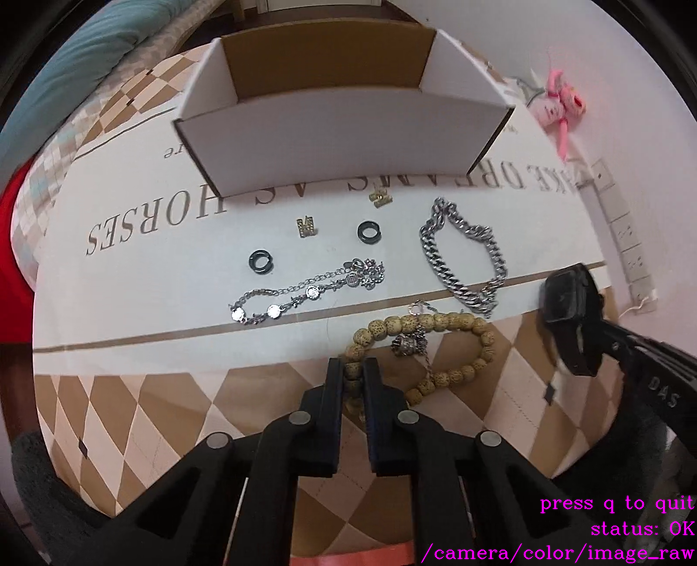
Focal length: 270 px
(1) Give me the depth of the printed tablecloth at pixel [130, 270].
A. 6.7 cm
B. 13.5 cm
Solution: B
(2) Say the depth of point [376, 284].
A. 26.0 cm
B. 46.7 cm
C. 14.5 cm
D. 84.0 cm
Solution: C
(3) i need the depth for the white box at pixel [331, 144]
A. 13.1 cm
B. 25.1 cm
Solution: A
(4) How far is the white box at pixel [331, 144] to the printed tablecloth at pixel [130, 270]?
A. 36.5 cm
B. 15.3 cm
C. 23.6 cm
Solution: B
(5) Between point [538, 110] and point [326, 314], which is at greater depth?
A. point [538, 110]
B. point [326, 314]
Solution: A
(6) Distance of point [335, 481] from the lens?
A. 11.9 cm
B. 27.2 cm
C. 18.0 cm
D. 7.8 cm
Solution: A
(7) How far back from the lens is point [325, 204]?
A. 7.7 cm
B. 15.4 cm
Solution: B
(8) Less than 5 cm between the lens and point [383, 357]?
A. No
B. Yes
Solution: A
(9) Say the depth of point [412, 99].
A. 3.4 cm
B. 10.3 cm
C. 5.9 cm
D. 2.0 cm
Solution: B
